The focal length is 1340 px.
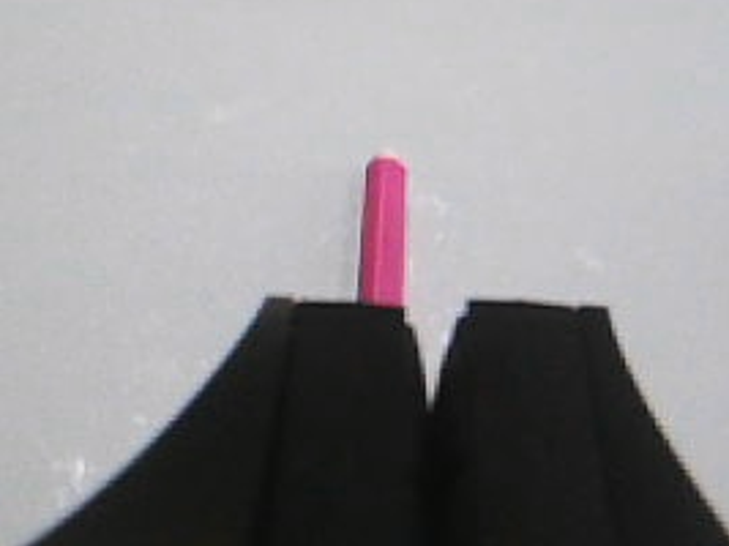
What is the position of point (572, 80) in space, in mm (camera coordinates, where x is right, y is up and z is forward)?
(83, 77, 529)

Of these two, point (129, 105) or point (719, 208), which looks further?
point (129, 105)

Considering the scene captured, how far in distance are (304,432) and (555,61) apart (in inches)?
17.94

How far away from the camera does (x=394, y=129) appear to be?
1.696ft

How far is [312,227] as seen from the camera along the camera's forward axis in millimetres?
490

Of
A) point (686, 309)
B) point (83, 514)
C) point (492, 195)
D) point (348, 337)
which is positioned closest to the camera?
point (83, 514)

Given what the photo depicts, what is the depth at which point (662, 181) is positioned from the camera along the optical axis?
49.7 centimetres

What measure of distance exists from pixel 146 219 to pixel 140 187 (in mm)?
17

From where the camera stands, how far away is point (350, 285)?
0.47 m

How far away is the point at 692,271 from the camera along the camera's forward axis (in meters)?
0.47

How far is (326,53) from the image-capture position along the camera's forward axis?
54.4 cm

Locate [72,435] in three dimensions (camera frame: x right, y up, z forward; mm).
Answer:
(-92, -50, 443)

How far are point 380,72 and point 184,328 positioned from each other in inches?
5.49

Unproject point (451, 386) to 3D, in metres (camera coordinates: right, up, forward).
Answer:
(0.007, -0.009, 0.108)

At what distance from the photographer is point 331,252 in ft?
1.58

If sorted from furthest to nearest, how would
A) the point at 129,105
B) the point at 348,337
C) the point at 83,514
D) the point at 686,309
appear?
the point at 129,105 > the point at 686,309 > the point at 348,337 > the point at 83,514

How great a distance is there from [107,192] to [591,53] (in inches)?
7.88

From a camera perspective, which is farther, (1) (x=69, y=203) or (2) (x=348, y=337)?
(1) (x=69, y=203)

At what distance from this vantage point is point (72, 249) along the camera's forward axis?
0.49m

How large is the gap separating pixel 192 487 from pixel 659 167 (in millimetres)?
431

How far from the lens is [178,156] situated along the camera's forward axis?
0.51 m

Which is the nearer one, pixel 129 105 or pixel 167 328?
pixel 167 328
